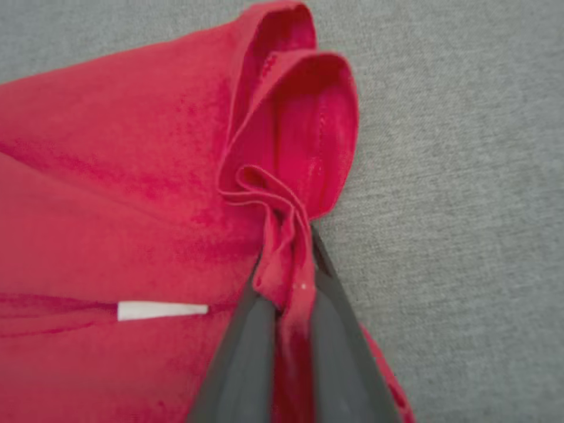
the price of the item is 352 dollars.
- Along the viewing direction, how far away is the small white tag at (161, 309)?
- Approx. 88 mm
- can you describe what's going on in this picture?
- a bright red piece of fabric is lying on a plain grey surface, with a small white strip showing on it. dark, blurry gripper fingers at the bottom of the view are at a bunched-up part of the fabric.
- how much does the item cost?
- the item costs 352 dollars.
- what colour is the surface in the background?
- the surface in the background is grey.
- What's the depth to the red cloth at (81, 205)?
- Approx. 95 mm
